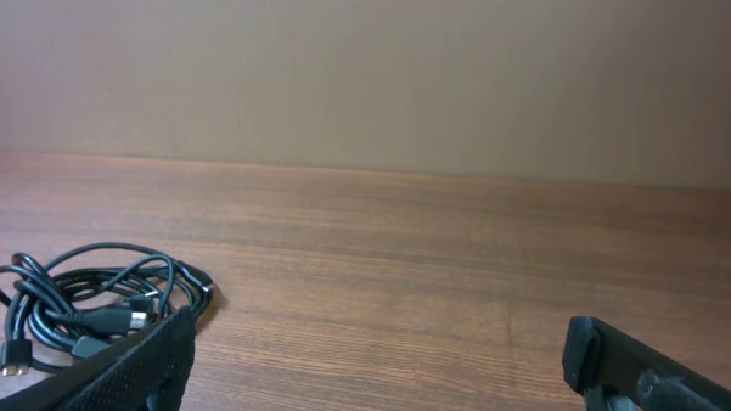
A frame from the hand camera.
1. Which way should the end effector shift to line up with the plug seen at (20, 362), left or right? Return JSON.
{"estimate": "left"}
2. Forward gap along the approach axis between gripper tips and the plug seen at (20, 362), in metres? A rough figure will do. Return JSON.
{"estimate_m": 0.12}
